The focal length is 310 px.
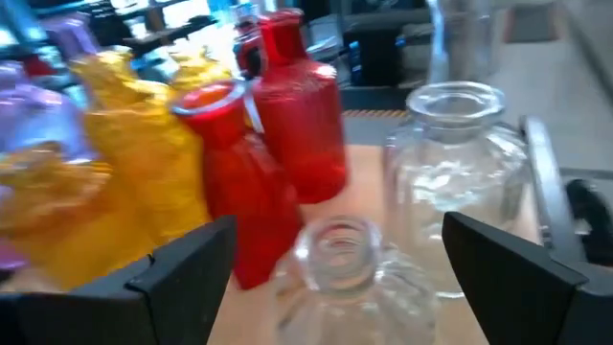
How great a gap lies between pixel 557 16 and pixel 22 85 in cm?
479.9

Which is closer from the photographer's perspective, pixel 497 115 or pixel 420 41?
pixel 497 115

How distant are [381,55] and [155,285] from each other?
295.3 centimetres

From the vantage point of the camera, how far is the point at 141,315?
0.186 ft

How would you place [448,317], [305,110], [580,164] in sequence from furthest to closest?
[580,164] → [305,110] → [448,317]

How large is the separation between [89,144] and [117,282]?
0.18 metres

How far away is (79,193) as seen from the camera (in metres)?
0.17

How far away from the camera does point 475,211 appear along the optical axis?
12.3 cm

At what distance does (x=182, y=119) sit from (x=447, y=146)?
0.375 ft

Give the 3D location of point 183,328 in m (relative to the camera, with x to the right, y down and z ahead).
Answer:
(-0.030, 0.036, 0.072)

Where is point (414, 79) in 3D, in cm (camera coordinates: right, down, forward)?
(92.6, -86.1, 281.9)

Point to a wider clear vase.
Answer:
(458, 164)

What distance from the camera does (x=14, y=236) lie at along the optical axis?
0.16 m

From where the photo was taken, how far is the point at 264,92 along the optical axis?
193 mm

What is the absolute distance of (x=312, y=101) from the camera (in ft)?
0.64

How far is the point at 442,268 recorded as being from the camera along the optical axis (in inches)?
5.81

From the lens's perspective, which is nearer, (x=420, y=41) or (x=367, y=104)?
(x=367, y=104)

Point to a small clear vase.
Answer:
(337, 278)

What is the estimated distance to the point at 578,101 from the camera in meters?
2.16
